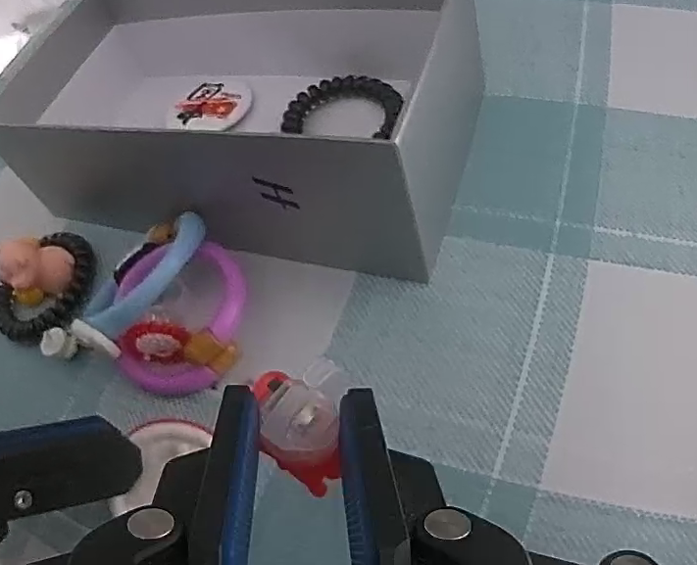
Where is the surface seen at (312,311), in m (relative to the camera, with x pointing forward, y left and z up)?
(0.196, 0.012, -0.010)

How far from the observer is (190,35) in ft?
0.844

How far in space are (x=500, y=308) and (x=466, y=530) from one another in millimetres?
109

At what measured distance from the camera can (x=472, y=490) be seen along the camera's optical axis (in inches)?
6.06

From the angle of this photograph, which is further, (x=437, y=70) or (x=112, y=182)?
(x=112, y=182)

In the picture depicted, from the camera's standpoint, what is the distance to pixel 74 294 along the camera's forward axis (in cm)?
21.8

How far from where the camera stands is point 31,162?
214mm

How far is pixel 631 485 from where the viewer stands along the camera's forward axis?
0.143 m

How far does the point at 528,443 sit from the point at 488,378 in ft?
0.075

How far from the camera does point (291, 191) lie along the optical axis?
0.172 metres

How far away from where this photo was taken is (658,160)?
0.193m

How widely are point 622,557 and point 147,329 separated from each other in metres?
0.153

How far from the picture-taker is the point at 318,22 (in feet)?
0.752

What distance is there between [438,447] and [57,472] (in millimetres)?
102

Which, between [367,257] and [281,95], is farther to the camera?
[281,95]

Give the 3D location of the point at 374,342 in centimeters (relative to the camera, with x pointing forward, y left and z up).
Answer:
(18.5, -0.8, -1.8)
